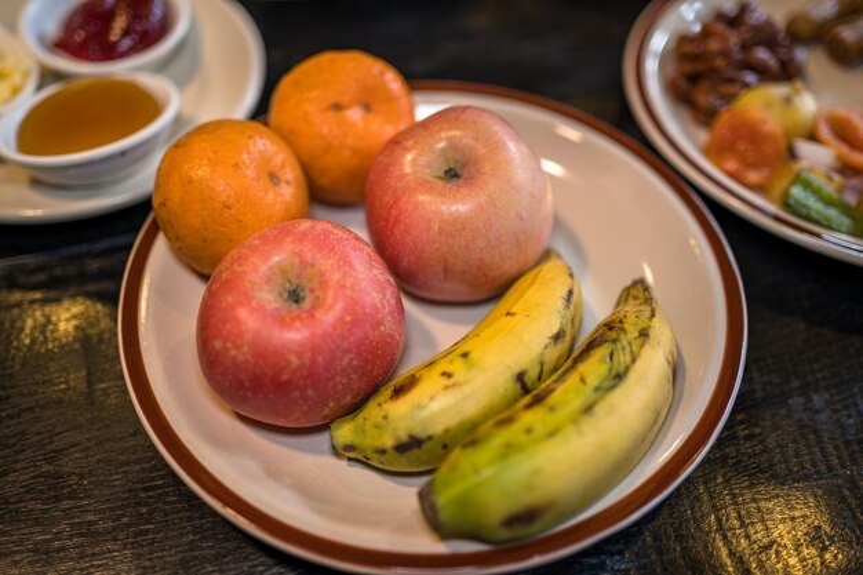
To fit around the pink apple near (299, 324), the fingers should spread 7.8 cm.
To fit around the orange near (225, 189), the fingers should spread 6.3 cm.
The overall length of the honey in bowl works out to 6.9 cm.
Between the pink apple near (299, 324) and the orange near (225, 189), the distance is 7.9 cm.
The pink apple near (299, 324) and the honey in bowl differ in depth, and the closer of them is the pink apple.
